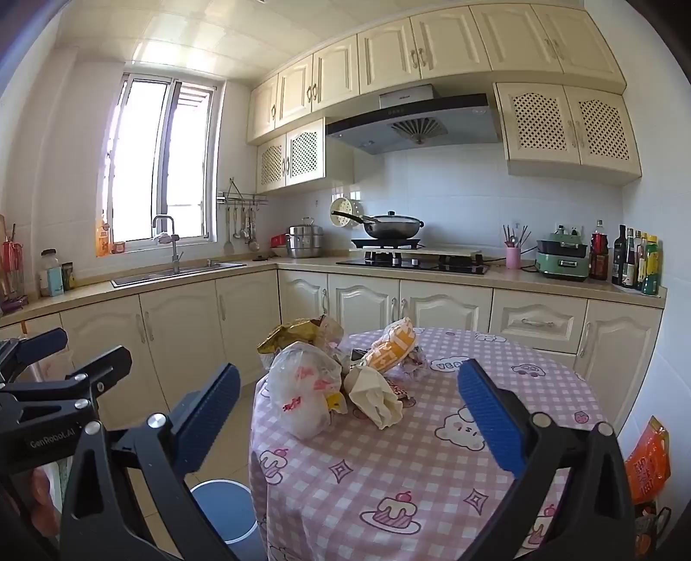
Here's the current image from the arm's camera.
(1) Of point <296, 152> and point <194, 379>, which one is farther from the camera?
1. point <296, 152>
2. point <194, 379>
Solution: 1. point <296, 152>
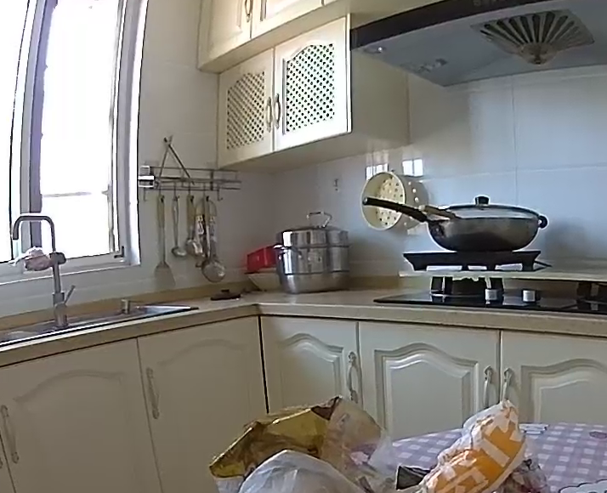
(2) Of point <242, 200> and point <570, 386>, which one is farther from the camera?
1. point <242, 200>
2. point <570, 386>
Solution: 1. point <242, 200>
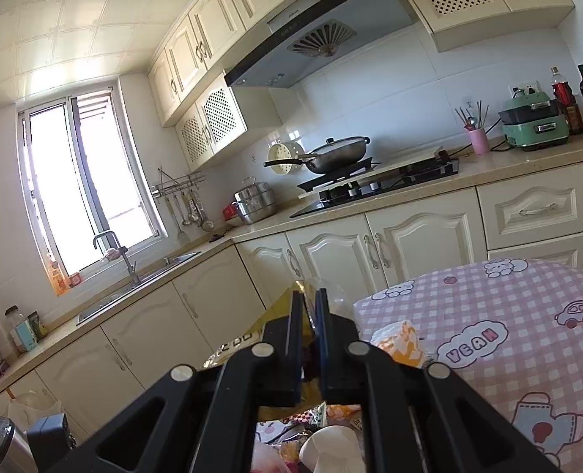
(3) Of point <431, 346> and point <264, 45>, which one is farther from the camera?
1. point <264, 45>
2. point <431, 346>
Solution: 1. point <264, 45>
